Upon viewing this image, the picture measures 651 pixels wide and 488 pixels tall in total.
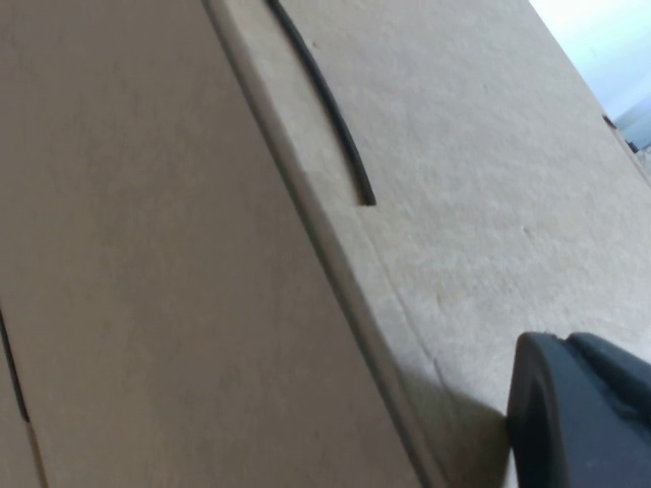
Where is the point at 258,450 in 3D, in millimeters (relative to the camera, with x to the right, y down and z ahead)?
(-12, 39, 122)

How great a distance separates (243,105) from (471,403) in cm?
7.1

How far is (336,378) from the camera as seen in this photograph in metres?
0.109

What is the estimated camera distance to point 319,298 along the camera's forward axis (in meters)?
0.110

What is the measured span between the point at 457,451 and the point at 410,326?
0.023m

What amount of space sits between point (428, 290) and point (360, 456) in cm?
3.5

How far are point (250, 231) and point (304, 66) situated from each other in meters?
0.043

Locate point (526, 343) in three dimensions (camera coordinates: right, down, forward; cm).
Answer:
(3.7, 1.6, 10.9)

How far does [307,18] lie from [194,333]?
0.264 ft

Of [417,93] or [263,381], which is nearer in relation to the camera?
[263,381]

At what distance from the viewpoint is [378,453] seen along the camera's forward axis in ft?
0.338

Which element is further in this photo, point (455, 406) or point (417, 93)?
point (417, 93)

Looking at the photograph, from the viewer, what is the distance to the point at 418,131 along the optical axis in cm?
16.0

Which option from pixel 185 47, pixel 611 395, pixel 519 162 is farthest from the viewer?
pixel 519 162

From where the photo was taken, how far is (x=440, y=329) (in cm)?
11.8

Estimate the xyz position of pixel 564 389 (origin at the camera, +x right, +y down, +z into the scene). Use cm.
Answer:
(3.6, 2.1, 9.3)

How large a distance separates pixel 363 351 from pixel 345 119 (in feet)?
0.186

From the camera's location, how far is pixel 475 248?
0.145m

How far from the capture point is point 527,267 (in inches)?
6.20

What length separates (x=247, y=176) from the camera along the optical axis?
0.119 m

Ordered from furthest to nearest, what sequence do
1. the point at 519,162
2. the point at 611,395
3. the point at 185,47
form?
the point at 519,162 > the point at 185,47 > the point at 611,395

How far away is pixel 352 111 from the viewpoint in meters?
0.142

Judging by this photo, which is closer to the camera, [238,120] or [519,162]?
[238,120]
